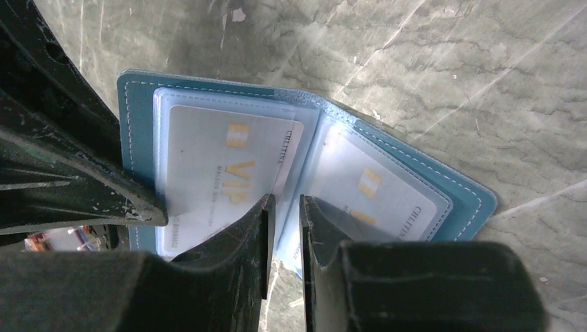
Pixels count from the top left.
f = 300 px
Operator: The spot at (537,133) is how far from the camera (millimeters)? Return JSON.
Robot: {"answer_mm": 91}
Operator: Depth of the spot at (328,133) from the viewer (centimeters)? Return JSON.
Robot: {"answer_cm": 13.2}
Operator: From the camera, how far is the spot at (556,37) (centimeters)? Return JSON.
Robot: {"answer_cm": 8.2}
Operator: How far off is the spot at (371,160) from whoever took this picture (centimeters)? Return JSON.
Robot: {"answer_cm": 12.0}
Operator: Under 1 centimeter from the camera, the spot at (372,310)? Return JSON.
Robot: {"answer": false}
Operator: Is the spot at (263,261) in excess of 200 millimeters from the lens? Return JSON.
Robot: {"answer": false}
